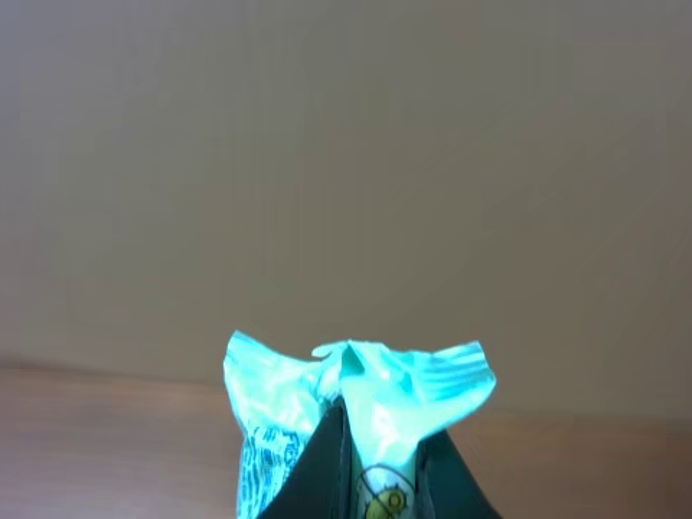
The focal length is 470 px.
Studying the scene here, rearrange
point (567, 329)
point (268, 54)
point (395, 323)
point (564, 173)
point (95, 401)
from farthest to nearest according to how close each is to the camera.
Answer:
point (95, 401) → point (395, 323) → point (567, 329) → point (268, 54) → point (564, 173)

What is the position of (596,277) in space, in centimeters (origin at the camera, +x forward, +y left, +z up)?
(36.4, -20.4, -1.5)

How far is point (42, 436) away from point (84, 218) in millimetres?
251

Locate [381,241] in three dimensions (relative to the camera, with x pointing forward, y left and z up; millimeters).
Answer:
(407, -32, 16)

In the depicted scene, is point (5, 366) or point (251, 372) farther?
point (5, 366)

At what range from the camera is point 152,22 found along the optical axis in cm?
37.3

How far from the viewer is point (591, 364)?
0.404 meters

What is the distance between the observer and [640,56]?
0.929 feet

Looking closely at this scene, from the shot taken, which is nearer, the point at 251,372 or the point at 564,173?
the point at 251,372

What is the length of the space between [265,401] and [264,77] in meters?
0.321

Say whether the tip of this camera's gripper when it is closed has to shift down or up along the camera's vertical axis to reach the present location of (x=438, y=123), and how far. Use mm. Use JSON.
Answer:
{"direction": "up", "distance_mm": 136}

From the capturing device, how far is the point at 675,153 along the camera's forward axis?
303mm

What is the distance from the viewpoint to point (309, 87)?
1.181 ft

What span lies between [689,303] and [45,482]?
61.4 cm

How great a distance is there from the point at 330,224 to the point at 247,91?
0.127 m

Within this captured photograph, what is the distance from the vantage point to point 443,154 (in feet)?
1.159

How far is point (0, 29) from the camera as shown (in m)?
0.416

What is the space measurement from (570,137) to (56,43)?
1.377 feet

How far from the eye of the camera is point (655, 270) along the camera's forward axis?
34.6 cm

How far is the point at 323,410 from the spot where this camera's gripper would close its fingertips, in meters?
0.013

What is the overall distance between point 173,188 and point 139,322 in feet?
0.632

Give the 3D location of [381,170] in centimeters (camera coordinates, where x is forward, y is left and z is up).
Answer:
(37.5, -2.9, 7.1)

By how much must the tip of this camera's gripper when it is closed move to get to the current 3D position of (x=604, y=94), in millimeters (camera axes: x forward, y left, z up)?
(205, -167, 146)

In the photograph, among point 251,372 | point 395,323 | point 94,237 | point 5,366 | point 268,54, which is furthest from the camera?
point 5,366

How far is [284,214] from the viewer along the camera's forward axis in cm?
42.3

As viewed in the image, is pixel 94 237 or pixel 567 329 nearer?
pixel 567 329

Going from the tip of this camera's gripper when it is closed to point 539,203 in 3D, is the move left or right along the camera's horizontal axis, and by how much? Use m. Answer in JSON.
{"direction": "right", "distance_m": 0.142}
